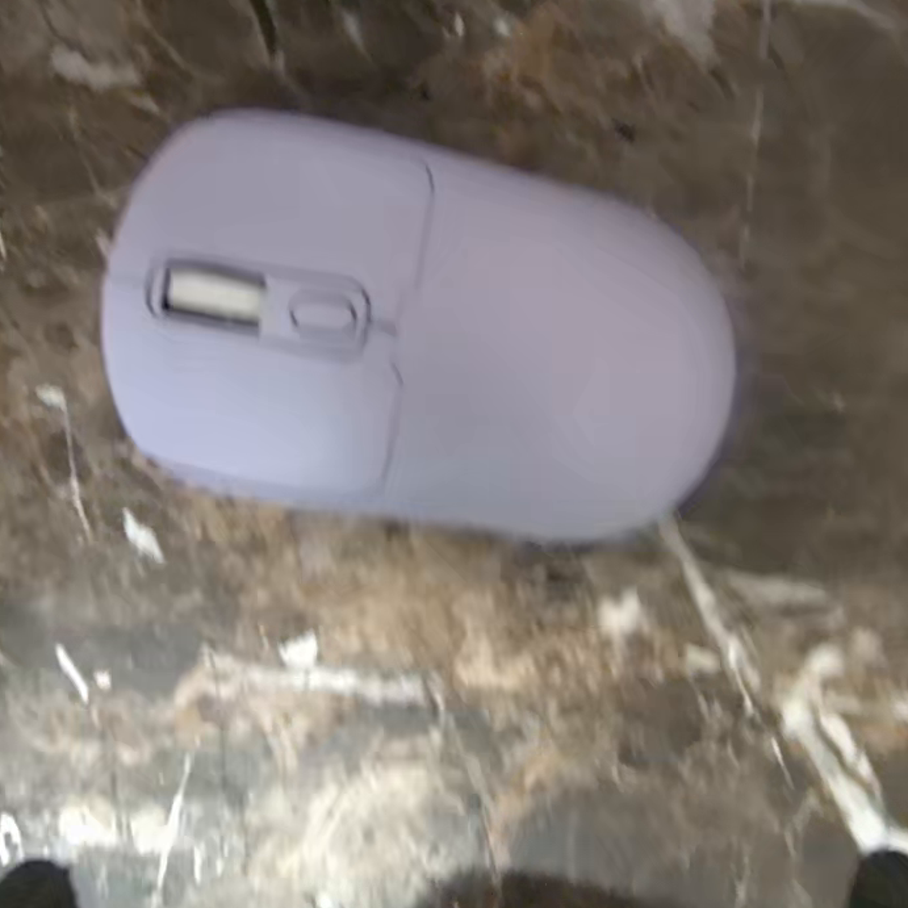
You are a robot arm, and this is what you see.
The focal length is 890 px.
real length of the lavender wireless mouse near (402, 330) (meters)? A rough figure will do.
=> 0.11 meters
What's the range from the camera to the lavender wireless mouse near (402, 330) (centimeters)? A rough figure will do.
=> 13 centimeters
